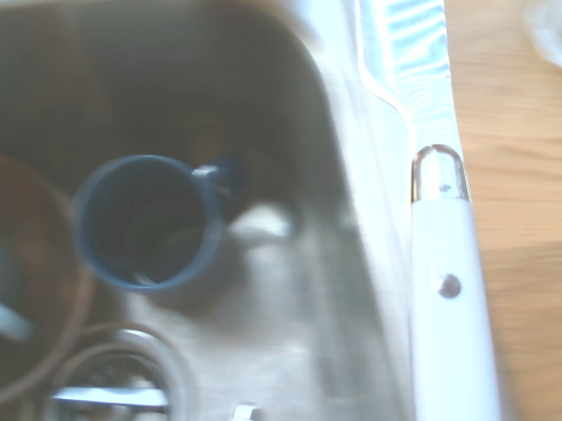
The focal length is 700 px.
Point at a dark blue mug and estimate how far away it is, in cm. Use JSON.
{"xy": [149, 211], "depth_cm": 50.9}
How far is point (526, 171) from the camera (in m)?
0.53
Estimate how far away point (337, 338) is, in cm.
49.6
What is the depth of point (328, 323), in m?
0.50
